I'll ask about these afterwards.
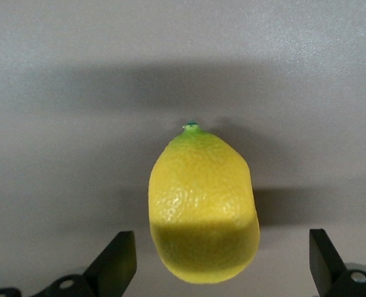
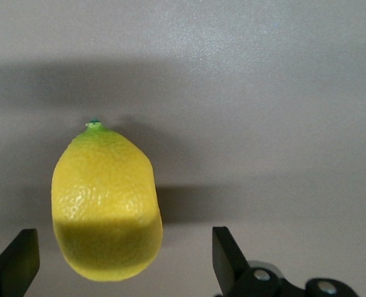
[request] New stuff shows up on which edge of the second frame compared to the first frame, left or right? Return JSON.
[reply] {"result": "right"}
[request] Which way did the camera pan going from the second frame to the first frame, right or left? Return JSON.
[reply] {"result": "left"}
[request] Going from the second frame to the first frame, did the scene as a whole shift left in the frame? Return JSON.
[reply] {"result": "no"}
